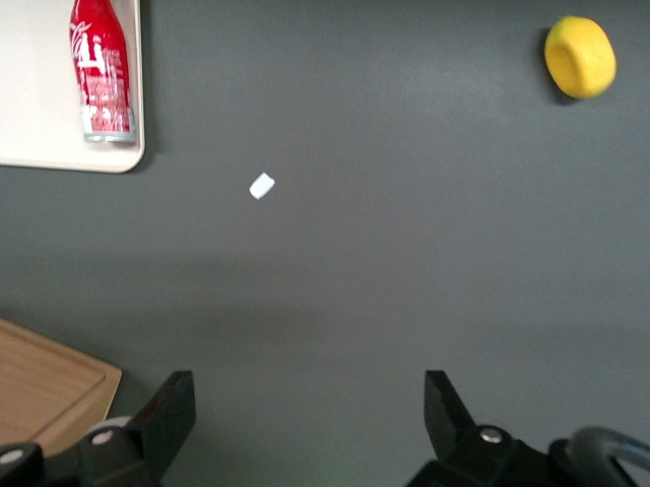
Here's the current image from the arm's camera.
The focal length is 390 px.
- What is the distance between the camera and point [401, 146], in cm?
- 45.8 cm
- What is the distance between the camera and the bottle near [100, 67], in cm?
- 41.4 cm
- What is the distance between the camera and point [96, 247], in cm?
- 49.0 cm
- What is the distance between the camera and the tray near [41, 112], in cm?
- 45.9 cm
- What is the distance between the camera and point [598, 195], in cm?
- 46.6 cm
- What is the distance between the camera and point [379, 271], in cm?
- 48.8 cm
